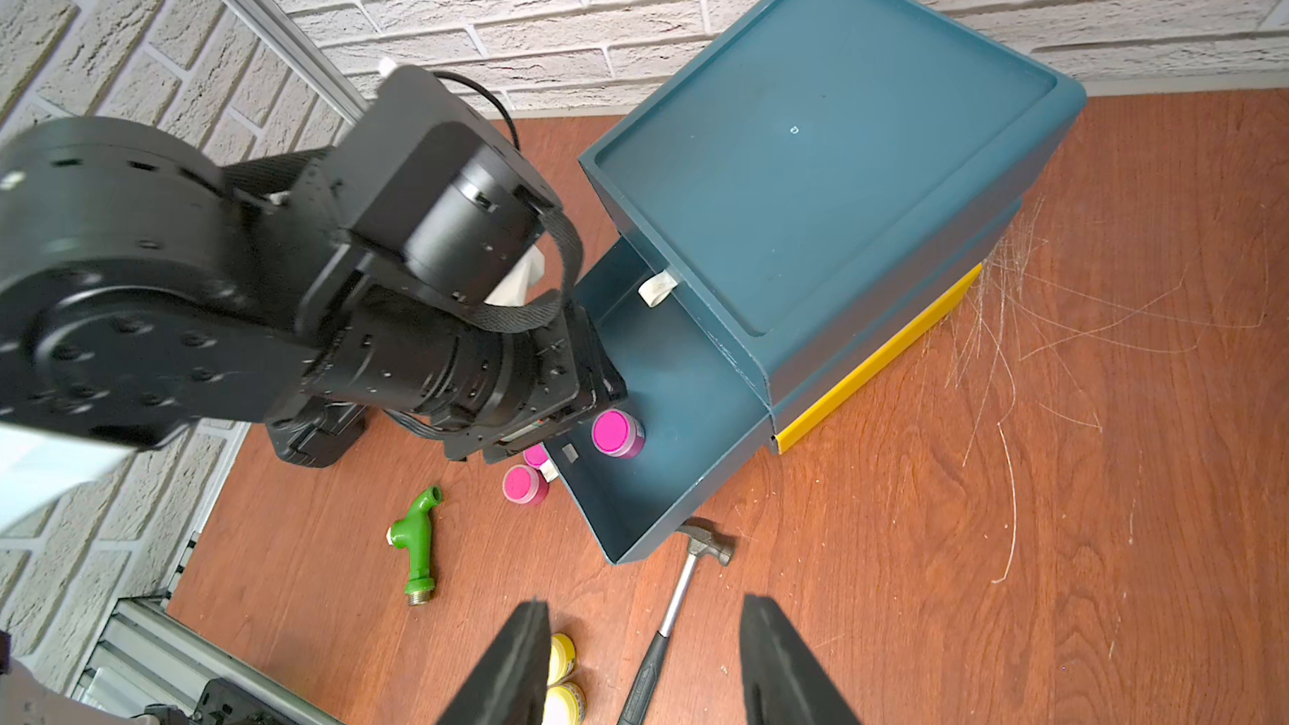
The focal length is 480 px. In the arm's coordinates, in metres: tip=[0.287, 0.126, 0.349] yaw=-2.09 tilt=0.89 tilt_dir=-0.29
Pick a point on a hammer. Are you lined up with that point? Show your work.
Hammer: at (705, 543)
Going straight down, the gripper lands at: (758, 583)
Error right in the picture: about -0.041 m
Error up in the picture: about 0.029 m
Picture right, in the arm's axes = (cos(yaw), sin(yaw)) = (cos(-2.09), sin(-2.09)) = (-0.496, -0.868)
Picture up, in the arm's axes = (-sin(yaw), cos(yaw)) = (0.868, -0.496)
Move = error right * picture right + error up * picture up = -0.041 * (-0.496, -0.868) + 0.029 * (0.868, -0.496) = (0.046, 0.021) m
Target = tip + move = (0.287, 0.126) + (0.046, 0.021) = (0.333, 0.147) m
Length of the move = sqrt(0.046^2 + 0.021^2) = 0.051 m
Lined up (within 0.02 m)? 0.051 >= 0.02, so no
